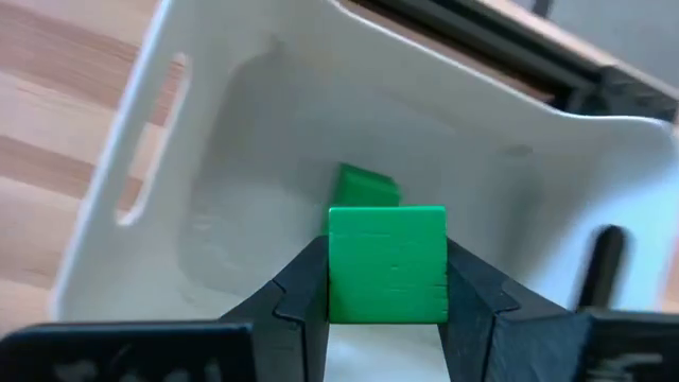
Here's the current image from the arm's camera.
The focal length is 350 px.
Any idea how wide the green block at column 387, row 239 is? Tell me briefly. 29mm
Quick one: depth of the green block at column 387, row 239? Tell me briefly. Close to 88mm.
